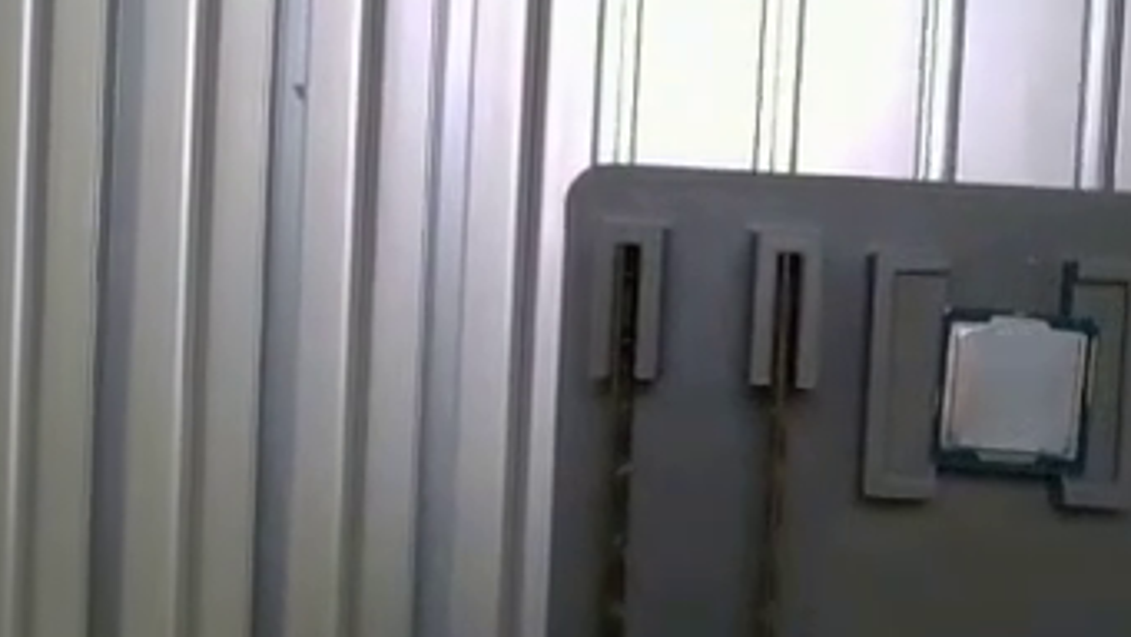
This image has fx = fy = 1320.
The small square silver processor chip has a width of 3.3 centimetres.
